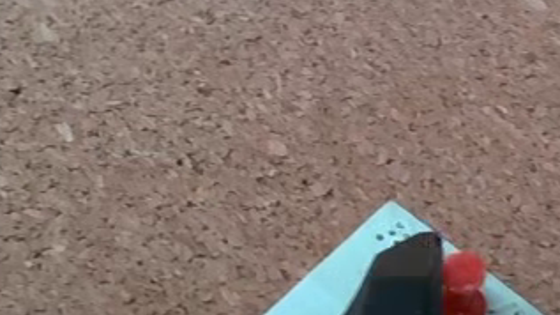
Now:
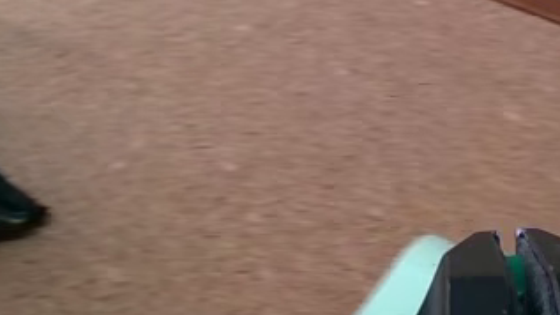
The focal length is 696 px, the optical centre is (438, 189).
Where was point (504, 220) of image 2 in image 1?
[494, 188]
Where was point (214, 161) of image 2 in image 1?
[24, 24]
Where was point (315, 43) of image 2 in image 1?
out of view
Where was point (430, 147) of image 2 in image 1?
[390, 40]
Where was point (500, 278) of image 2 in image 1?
on the gripper
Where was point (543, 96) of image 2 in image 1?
out of view
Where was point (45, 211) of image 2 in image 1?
out of view
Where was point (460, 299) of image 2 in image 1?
on the gripper
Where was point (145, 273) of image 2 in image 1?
out of view
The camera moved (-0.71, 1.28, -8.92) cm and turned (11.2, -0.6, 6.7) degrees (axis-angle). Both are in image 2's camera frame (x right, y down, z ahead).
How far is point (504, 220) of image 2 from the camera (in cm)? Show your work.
In image 1: (494, 188)
Lens distortion: small
Without the rotation = (494, 188) rotated by (-11.2, 0.6, -6.7) degrees = (510, 318)
Shift in y = 318 - 220 = 98 px
Pixels from centre = 318 - 189 = 129 px
Depth = (focal length × move down - pixels from centre × move ahead) / shift = (696 × 1.28 - 129 × (-8.92)) / 98 = (890.88 - (-1150.68)) / 98 = 2041.56 / 98 = 20.8 cm
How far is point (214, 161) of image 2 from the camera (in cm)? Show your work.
In image 1: (24, 24)
Lens distortion: too large to triangulate
Estimated depth ≈ 22.4 cm
